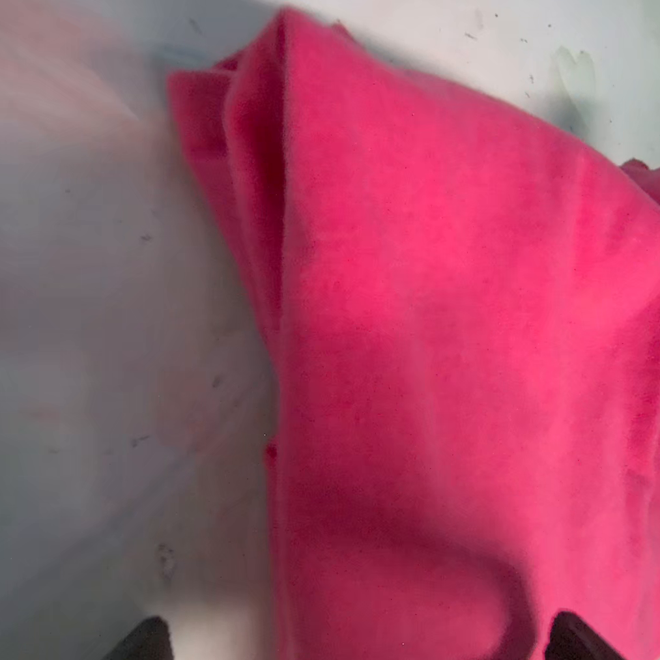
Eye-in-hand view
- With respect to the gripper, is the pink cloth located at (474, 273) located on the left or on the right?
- right
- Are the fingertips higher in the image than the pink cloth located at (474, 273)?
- no
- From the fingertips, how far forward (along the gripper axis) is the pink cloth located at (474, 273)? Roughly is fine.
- roughly 0.04 m
